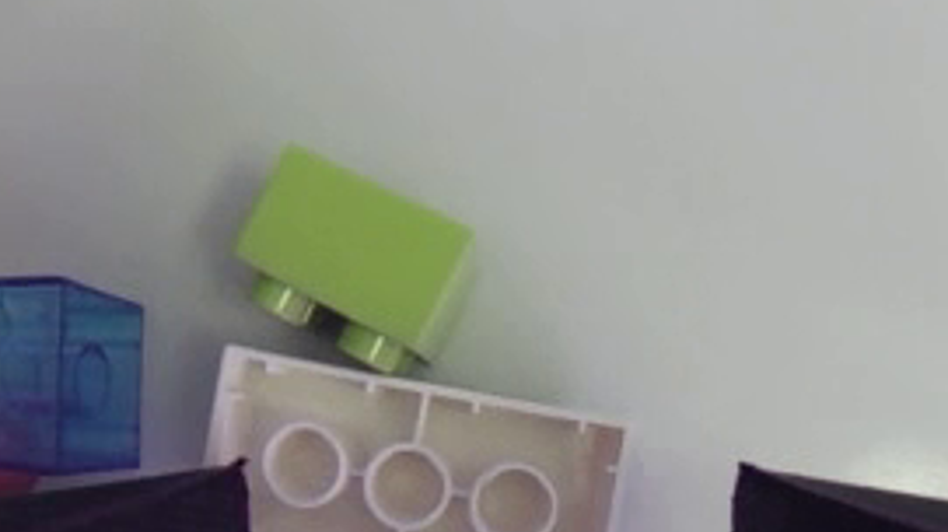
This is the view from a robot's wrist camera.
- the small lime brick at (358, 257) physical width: 0.021 meters.
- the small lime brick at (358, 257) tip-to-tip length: 0.033 meters.
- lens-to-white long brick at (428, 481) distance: 0.117 meters.
